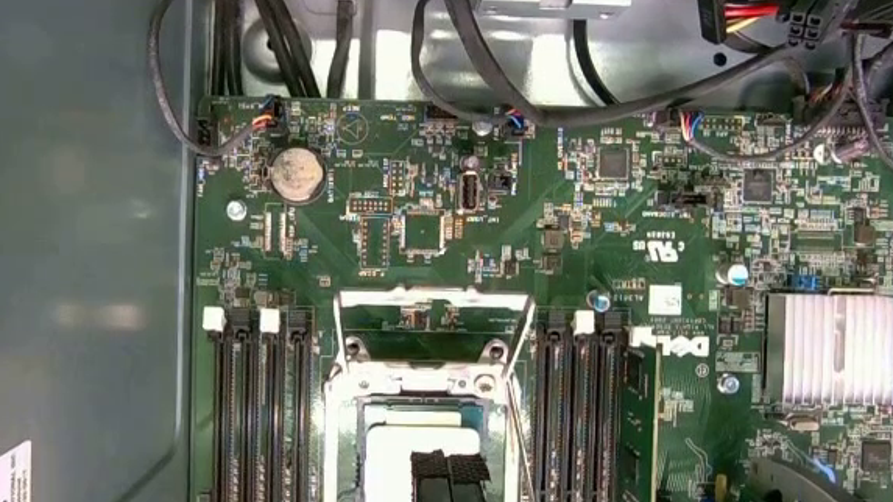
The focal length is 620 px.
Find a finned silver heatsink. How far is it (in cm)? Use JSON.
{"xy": [832, 343], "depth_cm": 23.3}
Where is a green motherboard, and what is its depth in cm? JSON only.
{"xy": [611, 258], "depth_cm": 24.2}
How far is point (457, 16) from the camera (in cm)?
17.1
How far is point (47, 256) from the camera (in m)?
0.143
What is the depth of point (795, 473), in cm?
19.8
